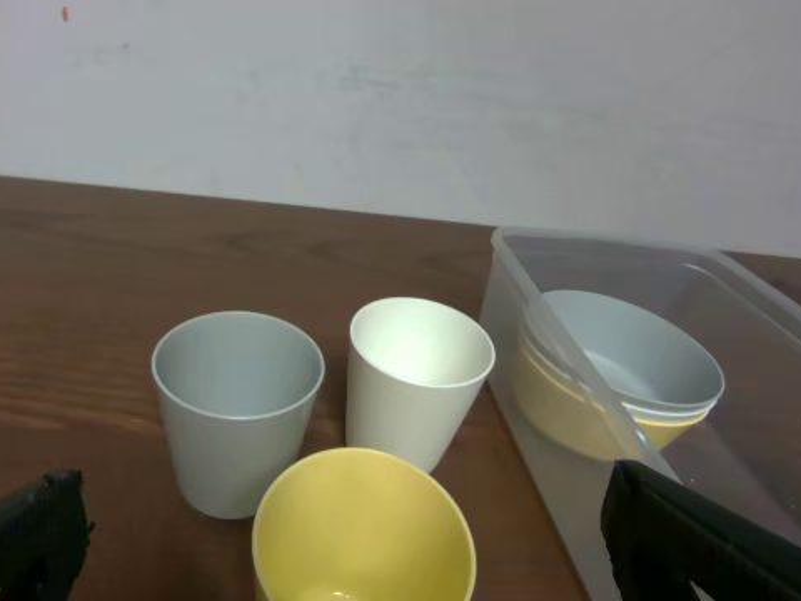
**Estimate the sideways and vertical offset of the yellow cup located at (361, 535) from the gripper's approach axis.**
right: 1.2 cm, down: 11.5 cm

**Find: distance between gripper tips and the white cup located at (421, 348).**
23.2 cm

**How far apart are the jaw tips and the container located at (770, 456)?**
38.0 cm

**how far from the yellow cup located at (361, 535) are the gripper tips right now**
14.6 cm

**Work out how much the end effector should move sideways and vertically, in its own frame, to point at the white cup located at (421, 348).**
right: 5.1 cm, down: 9.4 cm

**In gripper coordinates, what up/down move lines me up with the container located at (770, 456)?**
down: 16.8 cm

